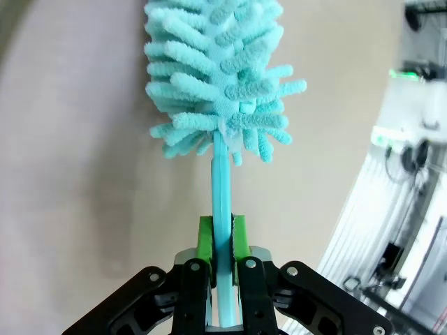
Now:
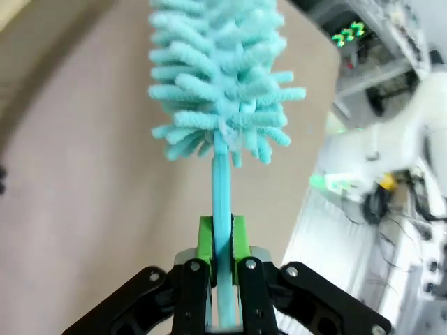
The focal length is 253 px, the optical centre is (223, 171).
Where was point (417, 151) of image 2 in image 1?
out of view
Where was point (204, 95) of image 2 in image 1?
moved
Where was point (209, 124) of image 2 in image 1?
moved
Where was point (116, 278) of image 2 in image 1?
hidden
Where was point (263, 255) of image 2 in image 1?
on the gripper
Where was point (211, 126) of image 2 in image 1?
moved
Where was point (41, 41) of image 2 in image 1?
out of view
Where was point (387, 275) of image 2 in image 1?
[416, 230]
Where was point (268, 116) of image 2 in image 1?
moved
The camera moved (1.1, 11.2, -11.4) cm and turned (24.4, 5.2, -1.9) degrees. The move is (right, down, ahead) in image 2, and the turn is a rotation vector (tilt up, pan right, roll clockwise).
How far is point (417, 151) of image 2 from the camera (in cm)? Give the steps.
Match in image 1: out of view, so can't triangulate
Estimated depth ≈ 41.7 cm
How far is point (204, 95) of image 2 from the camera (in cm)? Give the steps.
Match in image 1: it moved, so can't triangulate
Estimated depth ≈ 10.9 cm
